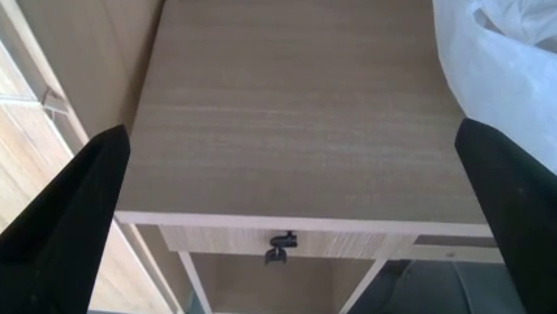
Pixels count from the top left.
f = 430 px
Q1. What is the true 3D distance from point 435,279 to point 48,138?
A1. I'd say 100.4 centimetres.

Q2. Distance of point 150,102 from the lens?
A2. Somewhere near 48.1 centimetres.

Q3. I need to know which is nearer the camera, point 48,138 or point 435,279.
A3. Point 48,138, by the look of it.

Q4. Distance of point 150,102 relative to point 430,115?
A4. About 31.6 centimetres apart.

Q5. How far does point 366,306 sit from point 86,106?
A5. Close to 87.7 centimetres.

